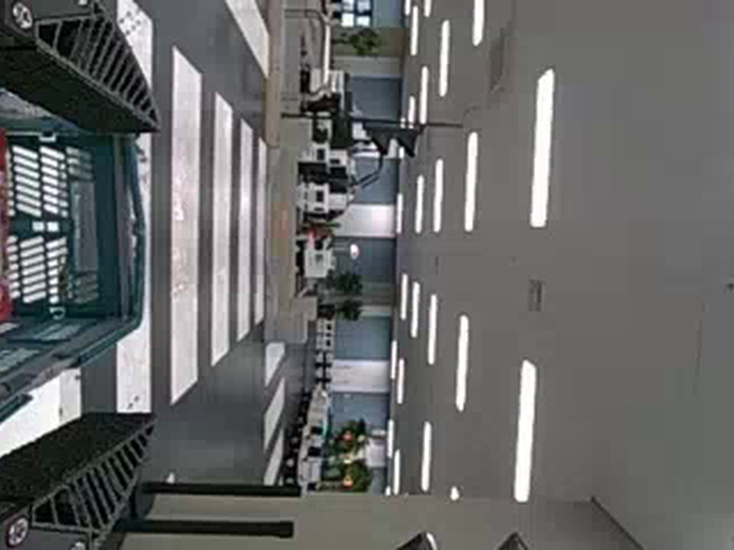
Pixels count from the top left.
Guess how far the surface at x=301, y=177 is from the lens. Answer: 918.6 centimetres
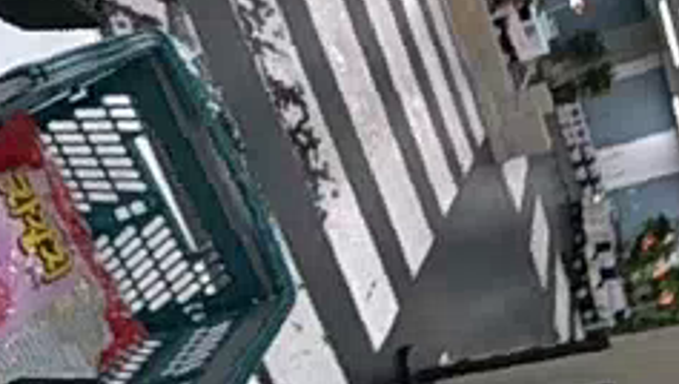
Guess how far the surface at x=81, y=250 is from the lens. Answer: 41.1 centimetres
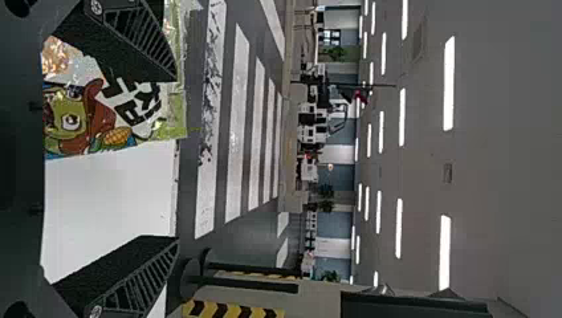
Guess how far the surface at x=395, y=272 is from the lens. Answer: 618.2 centimetres
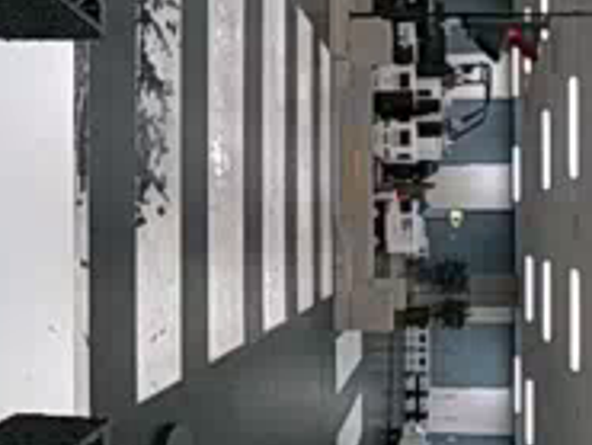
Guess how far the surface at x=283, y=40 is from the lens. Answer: 460.9 centimetres
